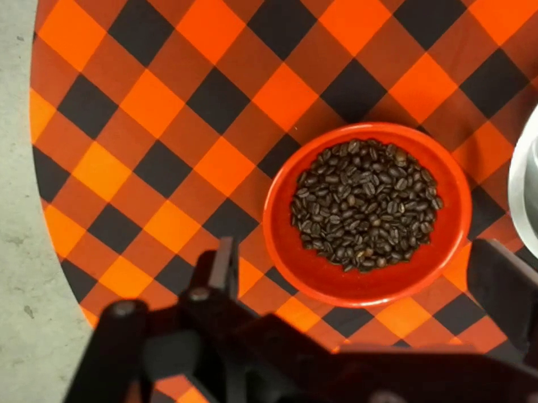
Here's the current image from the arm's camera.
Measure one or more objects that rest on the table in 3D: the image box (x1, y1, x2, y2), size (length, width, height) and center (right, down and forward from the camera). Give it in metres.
red bowl: [263, 123, 472, 307]; [0.158, 0.154, 0.058]; [0.076, 0.006, 0.352] m

